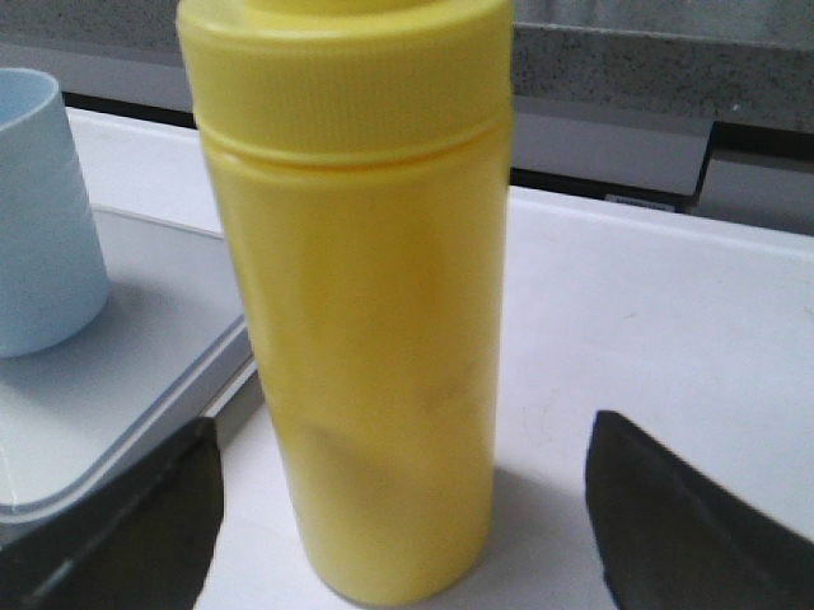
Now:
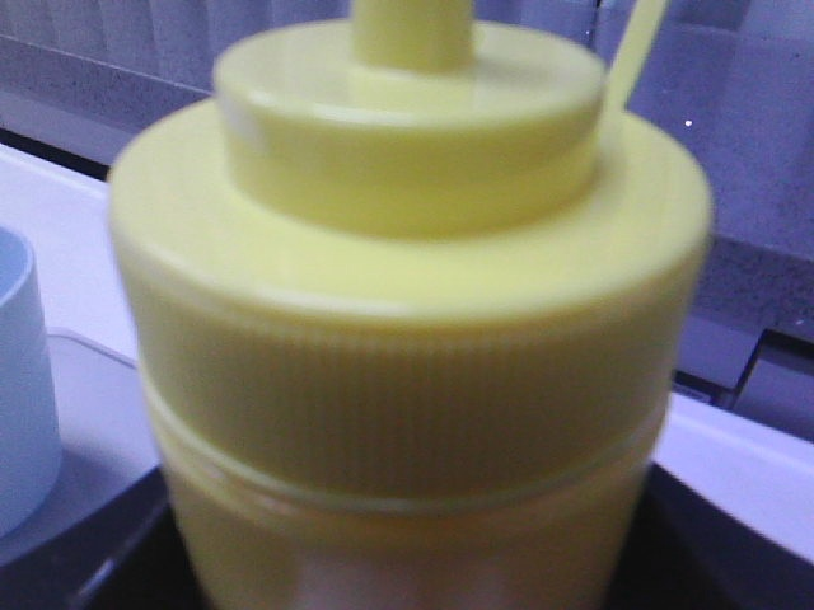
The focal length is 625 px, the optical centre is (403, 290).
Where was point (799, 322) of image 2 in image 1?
[735, 107]
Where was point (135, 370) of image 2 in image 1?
[160, 226]
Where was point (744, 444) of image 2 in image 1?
[704, 231]
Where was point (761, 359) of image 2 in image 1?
[715, 159]
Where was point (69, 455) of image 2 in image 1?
[117, 284]
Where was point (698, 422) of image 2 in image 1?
[663, 222]
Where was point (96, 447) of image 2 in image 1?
[138, 277]
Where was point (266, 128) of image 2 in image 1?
out of view
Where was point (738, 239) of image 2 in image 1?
[672, 38]
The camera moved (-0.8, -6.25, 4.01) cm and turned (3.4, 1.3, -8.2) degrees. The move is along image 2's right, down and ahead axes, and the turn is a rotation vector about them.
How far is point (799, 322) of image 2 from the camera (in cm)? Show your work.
Same point in image 1: (735, 107)
Lens distortion: small
With the camera's turn undone = (735, 107) rotated by (-3.4, -1.3, 8.2) degrees = (732, 195)
Shift in y = 195 − 322 = -127 px
Pixels from centre = 195 − 290 = -95 px
Depth = (focal length × move down − pixels from centre × move ahead) / shift = (625 × (-6.25) − (-95) × 4.01) / (-127) = (-3906.25 − (-380.95)) / (-127) = -3525.3 / (-127) = 27.8 cm
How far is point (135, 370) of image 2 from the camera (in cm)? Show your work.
Same point in image 1: (160, 226)
Lens distortion: small
With the camera's turn undone = (160, 226) rotated by (-3.4, -1.3, 8.2) degrees = (154, 228)
Shift in y = 228 − 370 = -142 px
Pixels from centre = 228 − 290 = -62 px
Depth = (focal length × move down − pixels from centre × move ahead) / shift = (625 × (-6.25) − (-62) × 4.01) / (-142) = (-3906.25 − (-248.62)) / (-142) = -3657.63 / (-142) = 25.8 cm
